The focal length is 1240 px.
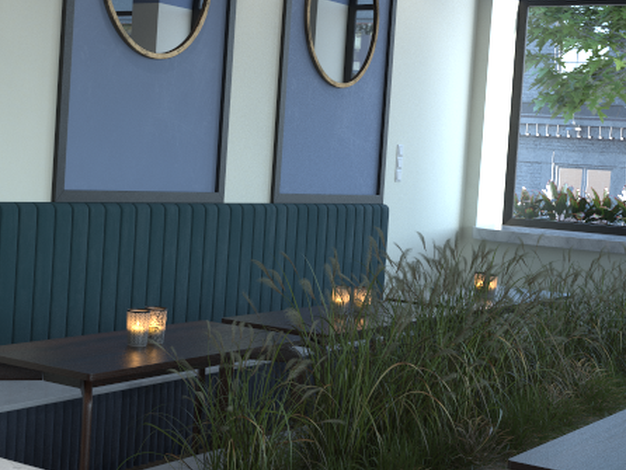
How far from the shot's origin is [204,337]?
4.42 metres

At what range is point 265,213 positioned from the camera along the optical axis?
678 centimetres

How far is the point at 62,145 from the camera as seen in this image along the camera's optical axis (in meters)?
5.41

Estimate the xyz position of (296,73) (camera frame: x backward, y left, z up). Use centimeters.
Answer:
(-706, 9, 92)

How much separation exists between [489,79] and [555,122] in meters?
0.63

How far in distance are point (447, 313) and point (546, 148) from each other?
537 cm

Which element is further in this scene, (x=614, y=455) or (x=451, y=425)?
(x=451, y=425)

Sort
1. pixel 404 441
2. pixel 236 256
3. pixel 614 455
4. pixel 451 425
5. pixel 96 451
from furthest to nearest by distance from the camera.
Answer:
pixel 236 256
pixel 96 451
pixel 451 425
pixel 404 441
pixel 614 455

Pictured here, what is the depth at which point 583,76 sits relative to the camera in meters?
9.22

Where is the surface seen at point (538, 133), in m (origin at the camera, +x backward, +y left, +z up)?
(-9.40, -1.66, 0.75)

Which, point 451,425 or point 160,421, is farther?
point 160,421

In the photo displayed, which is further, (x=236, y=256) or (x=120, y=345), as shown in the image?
(x=236, y=256)

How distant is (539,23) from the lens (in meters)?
9.37

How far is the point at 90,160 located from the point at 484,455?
102 inches

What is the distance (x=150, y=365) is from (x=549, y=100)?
6.15 m

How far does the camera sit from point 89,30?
5.52 meters

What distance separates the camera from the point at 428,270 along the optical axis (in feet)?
28.8

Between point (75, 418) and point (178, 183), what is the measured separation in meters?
1.71

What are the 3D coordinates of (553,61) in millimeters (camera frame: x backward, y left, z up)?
(-9327, -1761, 1282)

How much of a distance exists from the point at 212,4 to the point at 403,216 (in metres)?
2.56

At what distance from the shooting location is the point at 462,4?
885cm

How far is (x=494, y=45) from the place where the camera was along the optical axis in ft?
29.9

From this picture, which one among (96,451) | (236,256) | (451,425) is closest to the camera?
(451,425)
